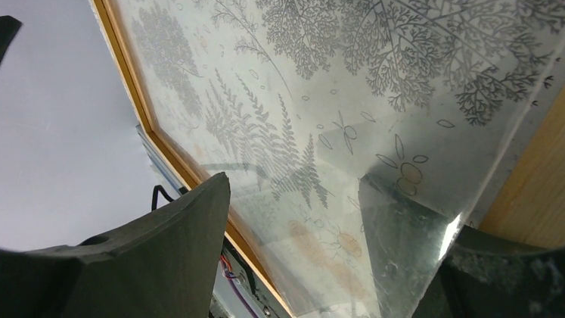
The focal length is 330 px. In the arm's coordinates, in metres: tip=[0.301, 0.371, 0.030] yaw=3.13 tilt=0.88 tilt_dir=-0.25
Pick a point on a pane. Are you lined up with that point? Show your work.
Pane: at (352, 73)
Going straight down, the gripper lands at: (334, 155)
Gap right in the picture ≈ 0.006 m
Gap up in the picture ≈ 0.047 m
Picture right, in the arm's axes = (cos(yaw), sin(yaw)) = (cos(3.13), sin(3.13)) = (-1.000, 0.012)
Picture up, in the arm's axes = (-sin(yaw), cos(yaw)) = (-0.012, -1.000)
Move = gap right * picture right + gap up * picture up = 0.006 * (-1.000, 0.012) + 0.047 * (-0.012, -1.000) = (-0.007, -0.047) m
Target = tip + move = (0.301, 0.371) + (-0.007, -0.047) = (0.294, 0.324) m
Distance to move = sqrt((-0.007)^2 + (-0.047)^2) = 0.048 m
Lined up (within 0.02 m)? 0.048 >= 0.02, so no
